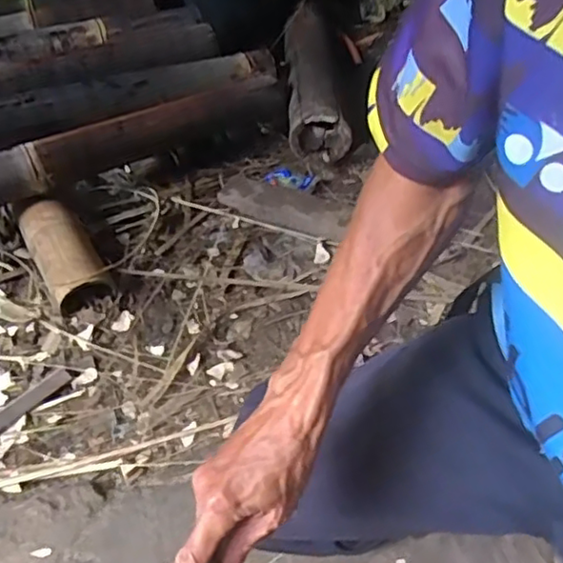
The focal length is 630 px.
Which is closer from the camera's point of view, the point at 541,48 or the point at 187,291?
the point at 541,48

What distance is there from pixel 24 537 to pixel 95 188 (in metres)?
0.55

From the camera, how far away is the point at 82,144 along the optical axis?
35.00 inches

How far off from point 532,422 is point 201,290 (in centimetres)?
57.2

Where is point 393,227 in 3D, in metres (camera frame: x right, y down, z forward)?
(0.072, -0.035, 0.406)

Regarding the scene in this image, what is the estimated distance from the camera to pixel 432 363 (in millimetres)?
506

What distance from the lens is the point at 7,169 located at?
840 mm

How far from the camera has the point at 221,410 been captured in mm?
744

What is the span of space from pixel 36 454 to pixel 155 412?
13.4cm

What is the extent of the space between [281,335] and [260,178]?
0.31 metres

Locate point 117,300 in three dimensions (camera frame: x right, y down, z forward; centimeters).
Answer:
(-21.4, 2.5, 82.6)

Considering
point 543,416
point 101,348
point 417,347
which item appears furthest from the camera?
point 101,348

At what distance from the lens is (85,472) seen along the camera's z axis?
67.9cm

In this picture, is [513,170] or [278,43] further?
[278,43]

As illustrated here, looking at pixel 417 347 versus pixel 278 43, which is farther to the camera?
pixel 278 43

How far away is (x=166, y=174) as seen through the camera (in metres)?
1.01

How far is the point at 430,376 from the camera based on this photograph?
1.634 feet

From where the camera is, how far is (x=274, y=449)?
0.40 metres

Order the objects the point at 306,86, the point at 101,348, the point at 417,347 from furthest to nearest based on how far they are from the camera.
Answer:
the point at 306,86
the point at 101,348
the point at 417,347

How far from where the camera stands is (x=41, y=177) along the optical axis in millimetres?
861

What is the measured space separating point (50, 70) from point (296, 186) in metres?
0.43

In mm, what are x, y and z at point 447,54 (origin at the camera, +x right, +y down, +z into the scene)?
(85, -117, 322)

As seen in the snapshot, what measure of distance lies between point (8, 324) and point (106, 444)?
21.9cm
